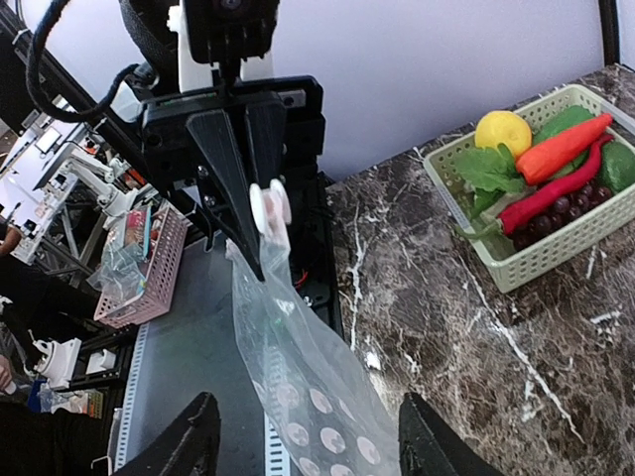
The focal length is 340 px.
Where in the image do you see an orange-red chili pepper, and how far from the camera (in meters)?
[562, 149], 0.319 meters

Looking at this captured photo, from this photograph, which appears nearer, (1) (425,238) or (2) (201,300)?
(1) (425,238)

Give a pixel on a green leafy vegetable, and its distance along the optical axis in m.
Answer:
[488, 169], 0.344 m

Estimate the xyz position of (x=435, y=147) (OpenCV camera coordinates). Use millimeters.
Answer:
(229, -165, 570)

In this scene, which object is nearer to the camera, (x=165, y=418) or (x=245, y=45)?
(x=245, y=45)

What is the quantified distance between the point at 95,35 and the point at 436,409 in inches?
29.96

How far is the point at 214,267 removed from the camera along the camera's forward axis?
0.691m

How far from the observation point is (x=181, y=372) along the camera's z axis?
1.822 ft

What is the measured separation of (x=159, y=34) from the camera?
17.1 centimetres

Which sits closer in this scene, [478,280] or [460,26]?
[478,280]

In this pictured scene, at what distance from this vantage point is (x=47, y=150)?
2992 millimetres

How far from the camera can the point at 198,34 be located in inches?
4.43

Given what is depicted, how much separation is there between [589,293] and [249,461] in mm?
476

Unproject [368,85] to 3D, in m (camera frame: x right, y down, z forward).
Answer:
(0.107, -0.273, 0.559)

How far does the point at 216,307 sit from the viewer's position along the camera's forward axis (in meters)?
0.610

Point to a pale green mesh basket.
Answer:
(556, 248)

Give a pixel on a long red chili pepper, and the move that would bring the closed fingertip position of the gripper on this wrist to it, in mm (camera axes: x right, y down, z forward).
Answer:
[544, 195], offset (259, -99, 216)

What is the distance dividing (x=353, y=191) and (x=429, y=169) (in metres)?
0.200

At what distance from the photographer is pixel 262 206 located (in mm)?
121

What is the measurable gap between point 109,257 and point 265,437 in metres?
0.531

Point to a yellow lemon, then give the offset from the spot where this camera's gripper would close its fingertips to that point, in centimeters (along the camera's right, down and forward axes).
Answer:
(503, 132), offset (23.7, -18.1, 26.0)

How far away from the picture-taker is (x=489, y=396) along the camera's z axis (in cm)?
30.0
